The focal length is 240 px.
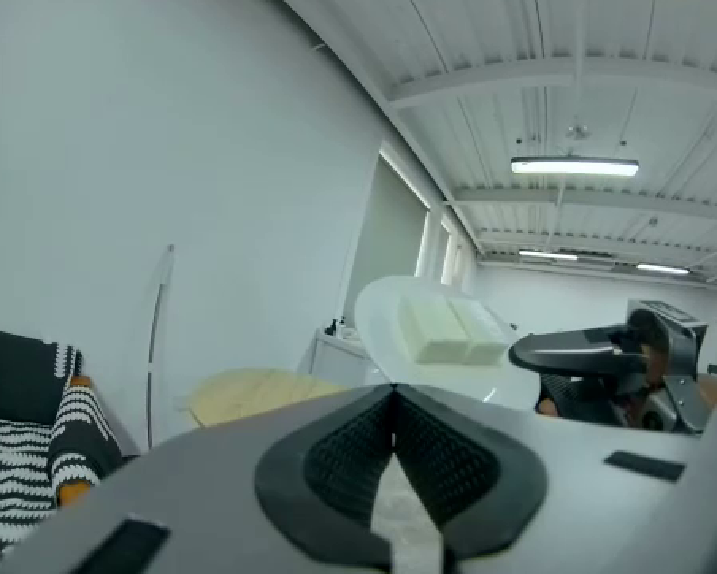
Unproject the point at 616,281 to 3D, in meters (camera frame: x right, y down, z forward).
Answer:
(5.006, -0.014, 3.136)

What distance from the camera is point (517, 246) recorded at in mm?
4001

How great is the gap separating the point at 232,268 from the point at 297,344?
647 mm

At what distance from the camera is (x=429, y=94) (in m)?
1.415

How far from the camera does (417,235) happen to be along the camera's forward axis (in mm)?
3006

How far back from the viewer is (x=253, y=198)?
46.48 inches

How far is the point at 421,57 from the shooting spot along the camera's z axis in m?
1.265

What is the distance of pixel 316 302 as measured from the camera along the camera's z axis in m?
1.628

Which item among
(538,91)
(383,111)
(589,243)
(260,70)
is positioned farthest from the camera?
(589,243)

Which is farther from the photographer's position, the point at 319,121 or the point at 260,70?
the point at 319,121

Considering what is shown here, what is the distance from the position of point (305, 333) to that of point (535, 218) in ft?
12.245

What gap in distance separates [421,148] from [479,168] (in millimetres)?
884

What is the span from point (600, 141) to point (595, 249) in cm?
276.3

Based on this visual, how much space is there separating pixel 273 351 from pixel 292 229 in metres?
0.735

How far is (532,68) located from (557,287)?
14.174 feet

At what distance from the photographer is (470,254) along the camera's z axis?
4.392 metres

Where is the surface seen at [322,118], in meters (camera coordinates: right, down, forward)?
(-0.269, -1.118, 1.395)

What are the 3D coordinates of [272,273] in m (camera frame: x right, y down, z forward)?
(-0.489, -0.072, 1.342)

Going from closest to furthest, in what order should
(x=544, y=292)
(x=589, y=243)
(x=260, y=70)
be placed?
(x=260, y=70) < (x=589, y=243) < (x=544, y=292)

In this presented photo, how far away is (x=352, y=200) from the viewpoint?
1.752m

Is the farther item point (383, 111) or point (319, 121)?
point (383, 111)

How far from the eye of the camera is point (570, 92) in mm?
1028

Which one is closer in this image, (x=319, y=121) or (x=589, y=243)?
(x=319, y=121)
